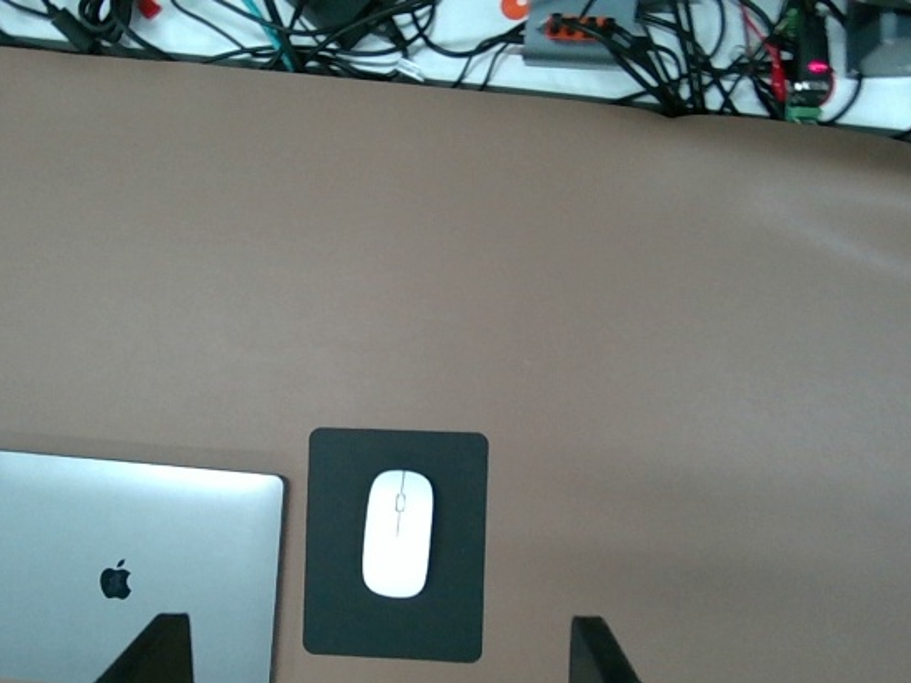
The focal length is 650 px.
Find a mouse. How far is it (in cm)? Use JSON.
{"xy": [399, 522], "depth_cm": 56.8}
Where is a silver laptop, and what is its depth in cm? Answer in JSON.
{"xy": [80, 547], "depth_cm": 59.3}
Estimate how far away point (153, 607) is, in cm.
58.8
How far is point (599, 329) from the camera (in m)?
0.582
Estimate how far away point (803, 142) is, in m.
0.577
